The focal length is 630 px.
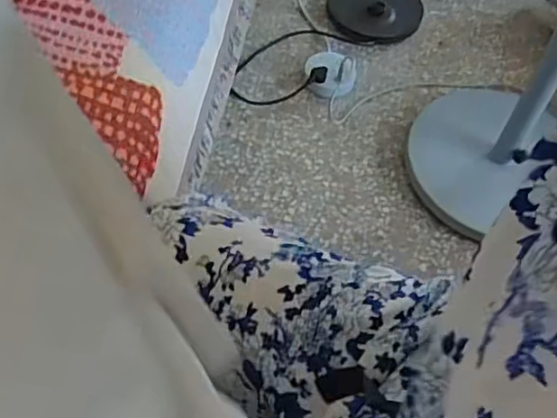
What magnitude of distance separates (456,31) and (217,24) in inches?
27.71

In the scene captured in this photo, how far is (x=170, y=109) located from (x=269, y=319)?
277 mm

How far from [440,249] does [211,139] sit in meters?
0.452

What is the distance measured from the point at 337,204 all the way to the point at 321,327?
56.8cm

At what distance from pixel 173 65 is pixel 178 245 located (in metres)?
0.248

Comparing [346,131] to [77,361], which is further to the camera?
[346,131]

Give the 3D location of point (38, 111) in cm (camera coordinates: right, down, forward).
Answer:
(-13.8, -5.6, 36.3)

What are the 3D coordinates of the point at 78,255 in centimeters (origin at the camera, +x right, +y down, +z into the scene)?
(-12.7, 2.9, 40.9)

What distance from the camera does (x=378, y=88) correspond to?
121.3 centimetres

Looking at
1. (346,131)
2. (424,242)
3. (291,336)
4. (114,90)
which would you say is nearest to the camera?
(291,336)

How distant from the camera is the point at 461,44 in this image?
51.04 inches

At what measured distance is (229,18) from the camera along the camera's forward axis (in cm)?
85.9

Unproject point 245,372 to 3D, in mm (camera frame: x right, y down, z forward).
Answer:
(-27, 134, 529)

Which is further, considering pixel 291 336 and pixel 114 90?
pixel 114 90

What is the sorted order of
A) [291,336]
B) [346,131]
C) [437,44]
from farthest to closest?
[437,44] > [346,131] > [291,336]

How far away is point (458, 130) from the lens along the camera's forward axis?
42.56 inches

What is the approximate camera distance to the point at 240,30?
34.82 inches

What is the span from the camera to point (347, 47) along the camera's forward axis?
1.280 metres

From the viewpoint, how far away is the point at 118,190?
41.9 cm

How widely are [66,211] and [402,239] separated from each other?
738 millimetres

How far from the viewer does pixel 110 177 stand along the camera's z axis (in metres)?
0.412

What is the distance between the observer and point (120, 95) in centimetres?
62.7
